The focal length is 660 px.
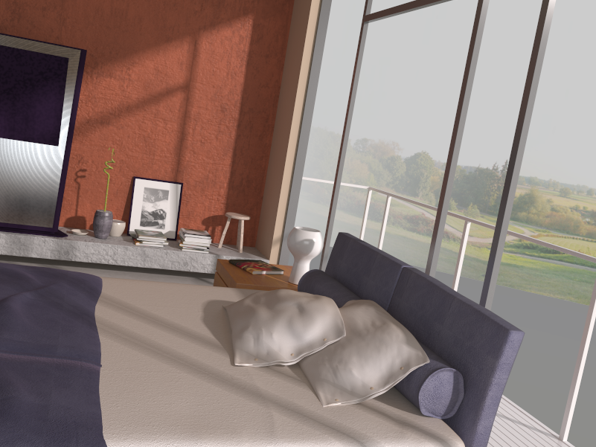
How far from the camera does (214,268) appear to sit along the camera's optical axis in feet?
19.7

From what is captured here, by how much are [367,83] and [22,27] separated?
59.7ft

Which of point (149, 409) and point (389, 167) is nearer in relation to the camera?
point (149, 409)

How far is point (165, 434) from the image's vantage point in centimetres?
188

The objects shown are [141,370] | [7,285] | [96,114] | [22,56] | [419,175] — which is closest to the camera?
[141,370]

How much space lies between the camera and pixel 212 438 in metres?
1.90

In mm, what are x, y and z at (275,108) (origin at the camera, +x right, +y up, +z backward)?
(-218, 1133, -6503)

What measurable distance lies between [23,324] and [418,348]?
146cm

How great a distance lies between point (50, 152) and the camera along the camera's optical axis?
5561 millimetres

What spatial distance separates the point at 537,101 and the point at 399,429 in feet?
67.9

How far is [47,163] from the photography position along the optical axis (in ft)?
18.3

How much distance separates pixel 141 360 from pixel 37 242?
353 cm

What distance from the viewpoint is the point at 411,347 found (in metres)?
2.42

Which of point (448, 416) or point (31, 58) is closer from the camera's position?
point (448, 416)

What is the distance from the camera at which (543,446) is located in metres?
3.42

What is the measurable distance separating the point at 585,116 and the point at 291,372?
20463 mm

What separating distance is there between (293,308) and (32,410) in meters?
1.18

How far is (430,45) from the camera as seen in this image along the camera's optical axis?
22118 mm

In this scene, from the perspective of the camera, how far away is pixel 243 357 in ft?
8.39

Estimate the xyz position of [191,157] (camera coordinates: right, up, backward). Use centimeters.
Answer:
(-102, 63, -635)

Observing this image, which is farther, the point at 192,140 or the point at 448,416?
the point at 192,140

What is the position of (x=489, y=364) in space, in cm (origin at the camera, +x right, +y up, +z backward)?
(66, -49, -224)

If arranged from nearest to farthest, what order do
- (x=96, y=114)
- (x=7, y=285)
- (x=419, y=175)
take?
(x=7, y=285) → (x=96, y=114) → (x=419, y=175)
